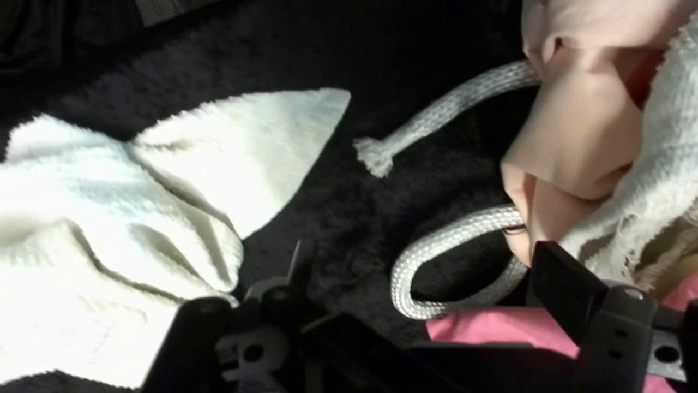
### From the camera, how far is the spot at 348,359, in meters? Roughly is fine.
0.08 m

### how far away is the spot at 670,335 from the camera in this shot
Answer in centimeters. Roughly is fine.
11 cm

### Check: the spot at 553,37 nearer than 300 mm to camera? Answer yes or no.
Yes

